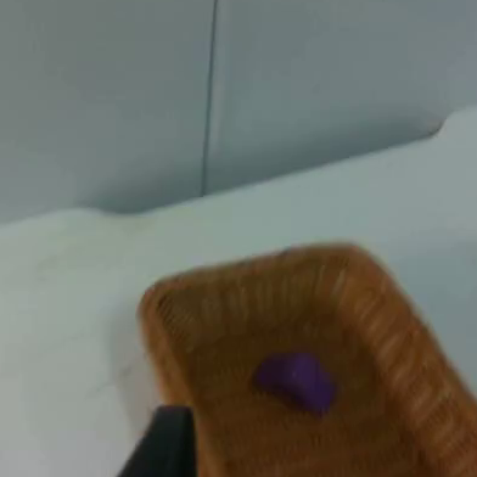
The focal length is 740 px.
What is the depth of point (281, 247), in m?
0.687
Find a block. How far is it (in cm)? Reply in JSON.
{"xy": [297, 380], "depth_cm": 54.9}
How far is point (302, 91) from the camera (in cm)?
72.5
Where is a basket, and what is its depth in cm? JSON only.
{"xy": [170, 310], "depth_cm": 57.1}
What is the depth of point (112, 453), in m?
0.540
